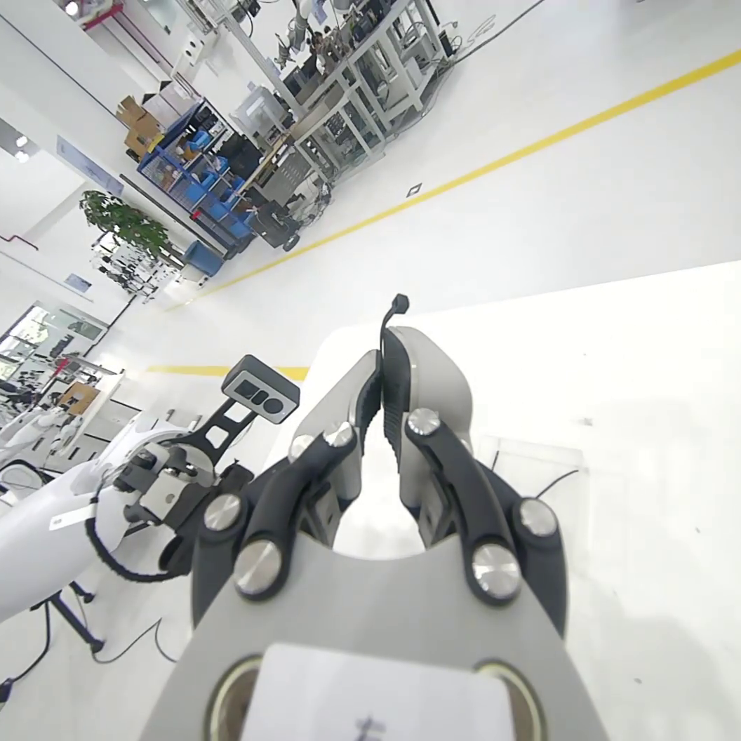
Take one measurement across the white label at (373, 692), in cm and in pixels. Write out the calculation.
Physical size ≈ 3.6 cm
Opposite edges: (253, 692), (508, 692)
Size in the image = 508 - 253 = 255 px
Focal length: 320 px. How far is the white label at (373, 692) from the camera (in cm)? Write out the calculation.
Distance from the camera = focal length · physical size / size in the image = 320 · 3.6 / 255 = 4.5 cm
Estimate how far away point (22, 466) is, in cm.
202.5
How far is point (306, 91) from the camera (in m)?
3.66
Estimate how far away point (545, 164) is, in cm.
175.1
